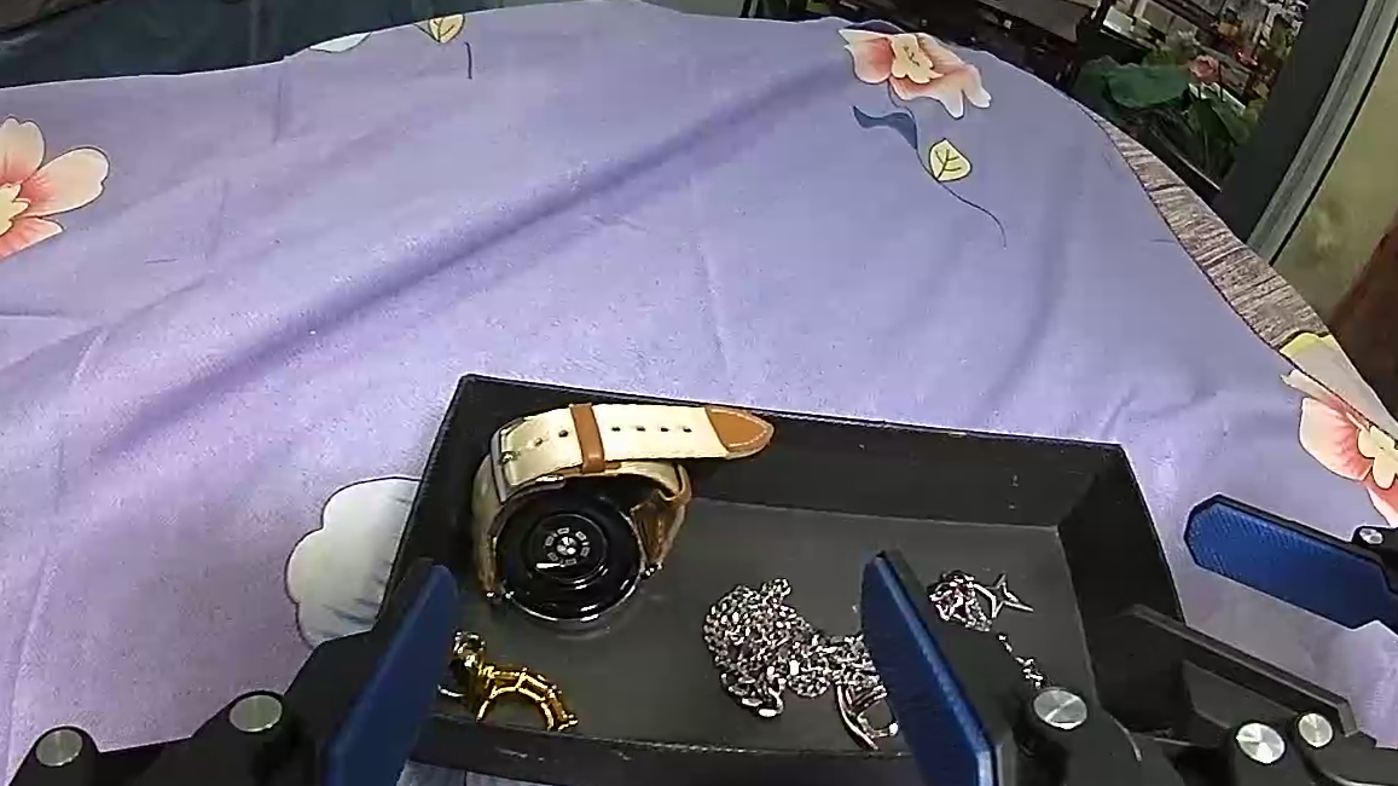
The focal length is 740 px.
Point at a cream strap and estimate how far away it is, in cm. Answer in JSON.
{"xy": [584, 438], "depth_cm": 15.9}
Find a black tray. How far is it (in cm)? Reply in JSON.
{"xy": [1054, 515], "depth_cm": 21.6}
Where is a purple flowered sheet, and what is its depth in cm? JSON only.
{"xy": [73, 389], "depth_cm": 17.6}
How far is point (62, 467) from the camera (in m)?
0.171
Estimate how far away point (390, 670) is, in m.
0.084
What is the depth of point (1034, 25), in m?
0.683
